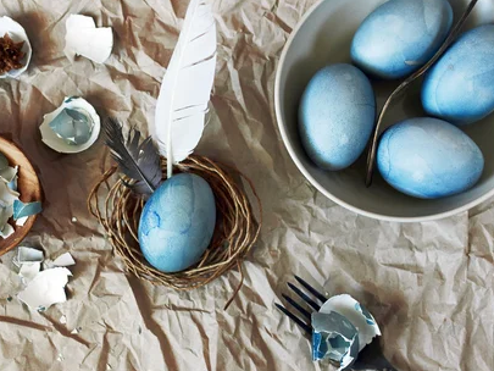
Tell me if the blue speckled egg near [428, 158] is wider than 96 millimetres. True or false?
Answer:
False
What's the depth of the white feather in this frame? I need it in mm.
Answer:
I'd estimate 421 millimetres.
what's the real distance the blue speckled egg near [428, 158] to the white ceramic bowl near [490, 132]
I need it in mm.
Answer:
Around 59 millimetres.
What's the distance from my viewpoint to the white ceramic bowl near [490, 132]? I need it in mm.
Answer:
Maybe 447 millimetres.
